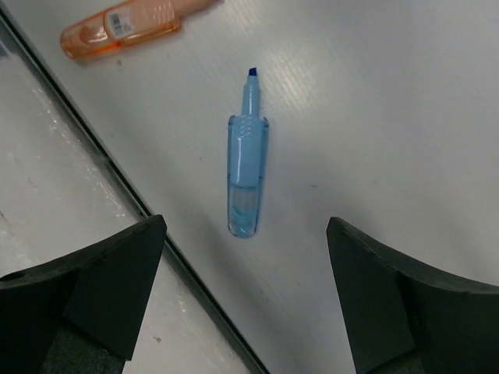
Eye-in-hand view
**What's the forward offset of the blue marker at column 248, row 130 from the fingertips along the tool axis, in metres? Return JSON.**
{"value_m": 0.073}

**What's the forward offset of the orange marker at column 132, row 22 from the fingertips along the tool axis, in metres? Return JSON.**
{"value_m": 0.125}

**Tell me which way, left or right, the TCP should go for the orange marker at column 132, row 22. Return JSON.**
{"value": "left"}

